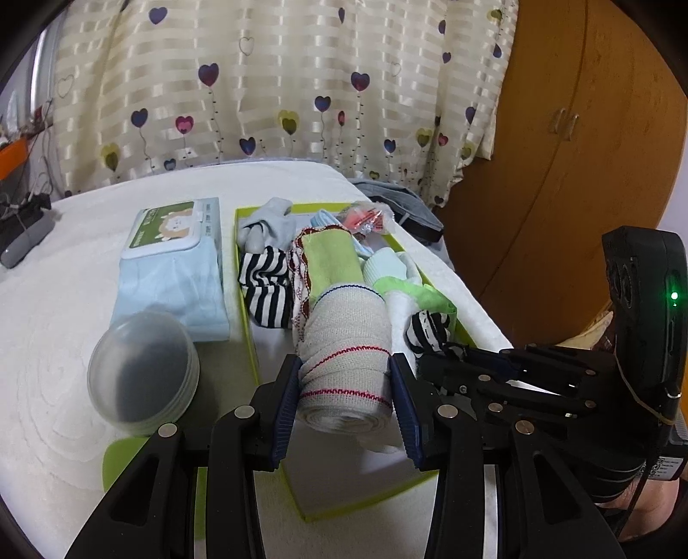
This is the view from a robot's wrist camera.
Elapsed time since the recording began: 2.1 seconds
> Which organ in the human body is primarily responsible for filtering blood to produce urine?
The kidney
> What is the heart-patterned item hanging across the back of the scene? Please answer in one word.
Curtain
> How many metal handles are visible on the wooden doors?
Two handles
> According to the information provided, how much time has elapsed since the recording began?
The elapsed time is 2.1 seconds.
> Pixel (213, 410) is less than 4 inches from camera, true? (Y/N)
N
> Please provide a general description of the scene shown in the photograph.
A black gripper holds a rolled, off-white fabric bandage above a shallow green-edged box containing assorted cloth items. A pale blue pack of wipes and a round translucent container rest on the white surface beside the box. The setting appears to be an indoor room.
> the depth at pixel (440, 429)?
~2.8 inches
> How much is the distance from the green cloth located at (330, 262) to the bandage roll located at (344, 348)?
~3.8 inches
